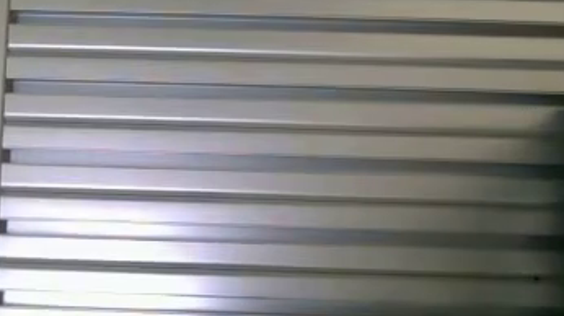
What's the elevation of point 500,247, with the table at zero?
0.0 cm
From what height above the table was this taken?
35.6 cm
